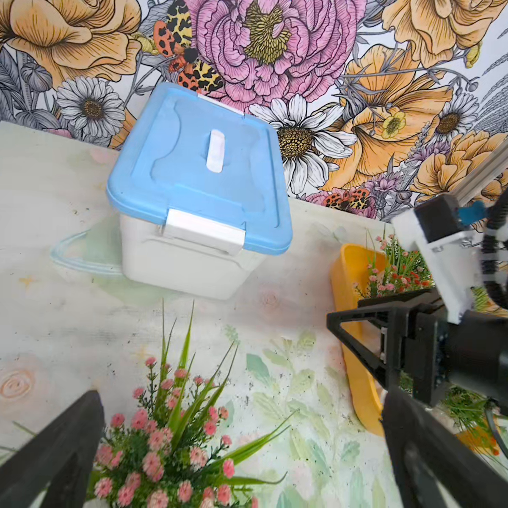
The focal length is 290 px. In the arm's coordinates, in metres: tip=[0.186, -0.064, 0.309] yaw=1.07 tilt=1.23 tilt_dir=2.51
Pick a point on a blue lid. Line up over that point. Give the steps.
Blue lid: at (161, 177)
Where the gripper would land: (165, 471)
Error right in the picture ≈ -0.063 m
Error up in the picture ≈ 0.269 m
Picture right, in the arm's axes = (cos(yaw), sin(yaw)) = (cos(1.07), sin(1.07)) = (0.480, 0.877)
Picture up, in the arm's axes = (-sin(yaw), cos(yaw)) = (-0.877, 0.480)
Move = error right × picture right + error up × picture up = -0.063 × (0.480, 0.877) + 0.269 × (-0.877, 0.480) = (-0.266, 0.074) m
New position = tip + move = (0.186, -0.064) + (-0.266, 0.074) = (-0.080, 0.010) m
Distance to move = √((-0.266)² + 0.074²) = 0.276 m
Lined up to begin with (within 0.02 m)? 0.276 ≥ 0.02, so no
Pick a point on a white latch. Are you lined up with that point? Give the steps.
White latch: at (186, 226)
Where the gripper would land: (165, 471)
Error right in the picture ≈ -0.021 m (measured parallel to the ground, though from here the point appears right of the landing spot)
Error up in the picture ≈ 0.204 m
Picture right, in the arm's axes = (cos(yaw), sin(yaw)) = (cos(1.07), sin(1.07)) = (0.480, 0.877)
Picture up, in the arm's axes = (-sin(yaw), cos(yaw)) = (-0.877, 0.480)
Move = error right × picture right + error up × picture up = -0.021 × (0.480, 0.877) + 0.204 × (-0.877, 0.480) = (-0.189, 0.080) m
New position = tip + move = (0.186, -0.064) + (-0.189, 0.080) = (-0.003, 0.016) m
Distance to move = √((-0.189)² + 0.080²) = 0.205 m
Lined up (within 0.02 m)? 0.205 ≥ 0.02, so no
